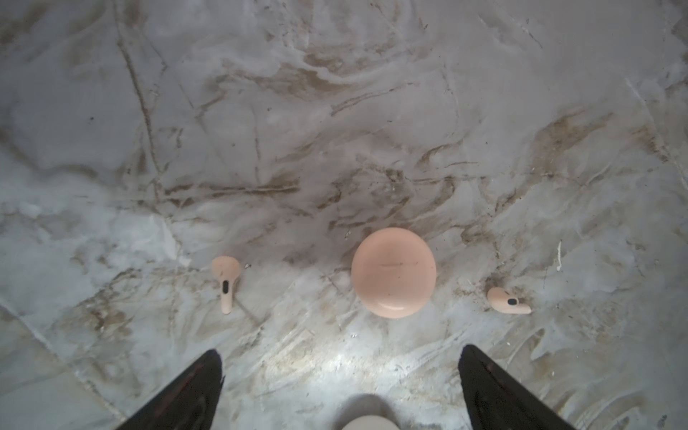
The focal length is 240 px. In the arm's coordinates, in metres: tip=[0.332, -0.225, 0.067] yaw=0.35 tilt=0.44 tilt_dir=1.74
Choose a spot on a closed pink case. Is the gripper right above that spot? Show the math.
Closed pink case: at (395, 273)
Spot straight below the gripper: (329, 309)
Offset right in the picture: about 0.035 m
Offset up in the picture: about 0.024 m
Picture right, in the arm's axes = (cos(yaw), sin(yaw)) = (cos(0.35), sin(0.35)) = (0.939, 0.343)
Picture up, in the arm's axes = (-sin(yaw), cos(yaw)) = (-0.343, 0.939)
Move = offset right * picture right + offset up * picture up = 0.035 * (0.939, 0.343) + 0.024 * (-0.343, 0.939) = (0.025, 0.035) m
New position = tip + move = (0.332, -0.225) + (0.025, 0.035) = (0.357, -0.190) m
Length of the move = sqrt(0.025^2 + 0.035^2) = 0.043 m
Lined up (within 0.02 m)? 0.043 >= 0.02, so no
